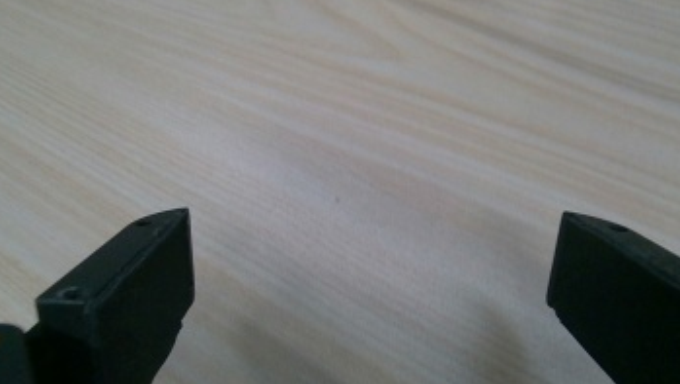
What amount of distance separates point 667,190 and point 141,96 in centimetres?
17.8

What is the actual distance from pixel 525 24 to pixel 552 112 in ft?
0.152

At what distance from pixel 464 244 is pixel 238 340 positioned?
2.68 inches

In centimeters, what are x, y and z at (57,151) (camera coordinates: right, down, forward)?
(-9.5, -1.4, 14.0)

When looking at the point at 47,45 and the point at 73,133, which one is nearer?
the point at 73,133

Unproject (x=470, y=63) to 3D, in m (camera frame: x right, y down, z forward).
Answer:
(0.049, -0.049, 0.162)

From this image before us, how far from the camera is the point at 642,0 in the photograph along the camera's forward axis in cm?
18.1

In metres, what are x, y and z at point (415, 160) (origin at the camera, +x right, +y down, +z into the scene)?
(0.025, -0.010, 0.139)

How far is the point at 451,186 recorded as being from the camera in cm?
13.4

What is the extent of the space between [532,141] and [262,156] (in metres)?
0.090

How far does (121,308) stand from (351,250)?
7.0cm

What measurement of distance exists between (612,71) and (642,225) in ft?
0.213

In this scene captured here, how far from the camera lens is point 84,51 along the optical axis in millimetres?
165

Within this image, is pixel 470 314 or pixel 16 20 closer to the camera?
pixel 470 314

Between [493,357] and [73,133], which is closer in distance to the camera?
[493,357]

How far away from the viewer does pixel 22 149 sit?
0.140 metres

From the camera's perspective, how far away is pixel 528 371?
4.17 inches

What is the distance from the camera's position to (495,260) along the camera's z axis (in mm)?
121

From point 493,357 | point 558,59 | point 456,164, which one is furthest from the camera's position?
point 558,59

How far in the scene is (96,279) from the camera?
2.38 inches

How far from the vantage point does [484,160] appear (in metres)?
0.139

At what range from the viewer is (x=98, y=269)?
0.063 meters

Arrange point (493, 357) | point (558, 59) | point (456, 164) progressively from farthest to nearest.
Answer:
point (558, 59)
point (456, 164)
point (493, 357)
